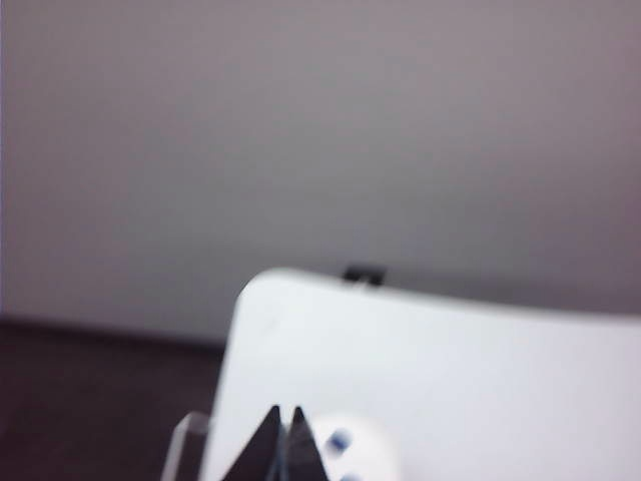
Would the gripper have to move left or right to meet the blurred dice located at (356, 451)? right
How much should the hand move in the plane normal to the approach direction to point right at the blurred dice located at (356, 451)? 28 mm to the right, 225 mm down
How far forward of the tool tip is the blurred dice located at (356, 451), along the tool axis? 160 mm
